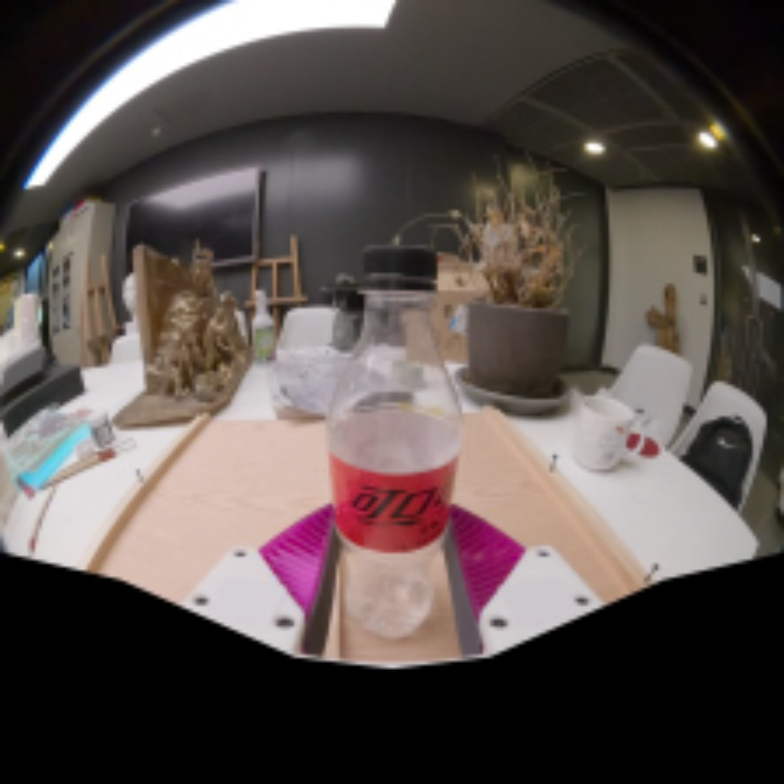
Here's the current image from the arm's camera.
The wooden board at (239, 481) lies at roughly 0.351 meters from the camera.
